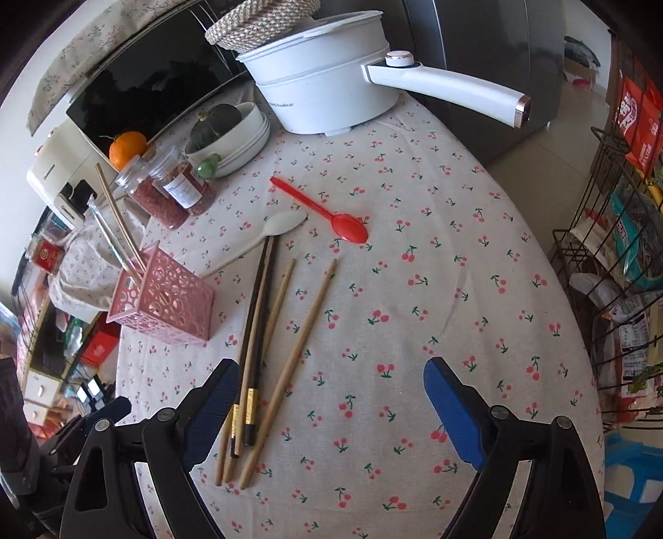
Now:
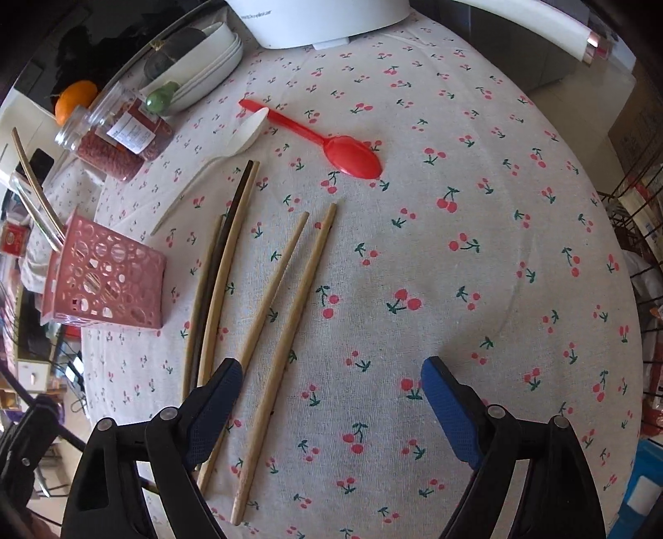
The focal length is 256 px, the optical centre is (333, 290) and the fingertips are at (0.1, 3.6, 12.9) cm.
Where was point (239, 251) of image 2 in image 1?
[273, 289]
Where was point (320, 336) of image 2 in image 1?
[326, 340]
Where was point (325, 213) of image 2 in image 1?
[330, 265]
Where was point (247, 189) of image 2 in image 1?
[279, 248]
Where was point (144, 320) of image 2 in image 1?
[197, 332]
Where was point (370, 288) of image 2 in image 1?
[358, 310]
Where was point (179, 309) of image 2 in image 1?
[225, 327]
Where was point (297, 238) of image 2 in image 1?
[312, 281]
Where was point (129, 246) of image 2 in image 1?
[190, 278]
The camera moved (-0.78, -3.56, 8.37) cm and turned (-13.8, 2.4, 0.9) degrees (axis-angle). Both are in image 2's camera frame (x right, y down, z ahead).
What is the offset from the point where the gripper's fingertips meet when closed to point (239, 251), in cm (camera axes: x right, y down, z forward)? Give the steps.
Match in image 1: (273, 289)
Lens distortion: too large to triangulate
Depth ~ 16.7 cm
Right of the camera ~ -6.5 cm
Down from the camera ~ -2.7 cm
Offset = (right, down, depth) - fingertips = (-6.5, -2.7, 16.7) - (0.1, 3.6, 12.9) = (-6.6, -6.3, 3.8) cm
If I closed now, would that point be between the fingertips? no
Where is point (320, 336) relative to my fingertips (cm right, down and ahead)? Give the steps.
Match in image 1: (326, 340)
Lens distortion: small
Without the rotation = (326, 340) rotated by (13.8, -2.4, -0.9) degrees = (316, 278)
Parallax in y = 278 - 336 = -58 px
Pixels from centre = 278 - 290 = -12 px
Depth = (focal length * move down - pixels from centre * move ahead) / parallax = (256 * (-3.56) - (-12) * 8.37) / (-58) = (-911.36 - (-100.44)) / (-58) = -810.92 / (-58) = 14.0 cm
Right of the camera = (x - centre x) * depth / focal length = (320 - 333) * 14.0 / 256 = -0.7 cm
Down from the camera = (y - centre y) * depth / focal length = (336 - 290) * 14.0 / 256 = 2.5 cm
Offset = (right, down, depth) - fingertips = (-0.7, 2.5, 14.0) - (0.1, 3.6, 12.9) = (-0.8, -1.1, 1.1) cm
If I closed now, would that point be between the fingertips? maybe
